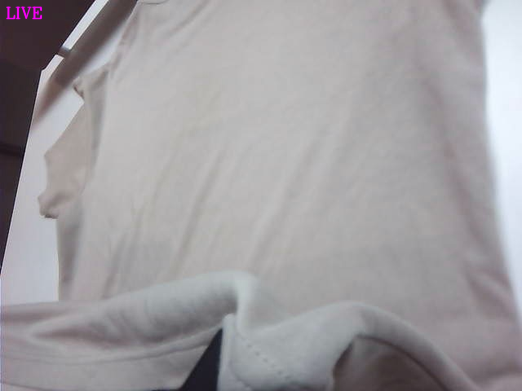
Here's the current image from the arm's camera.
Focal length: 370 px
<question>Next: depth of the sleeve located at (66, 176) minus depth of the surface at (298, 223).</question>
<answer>37.5 cm farther.</answer>
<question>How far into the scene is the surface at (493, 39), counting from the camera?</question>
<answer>Roughly 18.6 cm.</answer>
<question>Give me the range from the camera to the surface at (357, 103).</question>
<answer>About 23.1 cm from the camera.</answer>
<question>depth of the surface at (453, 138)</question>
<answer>18.4 cm, roughly.</answer>
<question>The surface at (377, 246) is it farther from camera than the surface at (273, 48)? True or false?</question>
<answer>false</answer>
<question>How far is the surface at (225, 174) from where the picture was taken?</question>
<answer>Roughly 30.5 cm from the viewpoint.</answer>
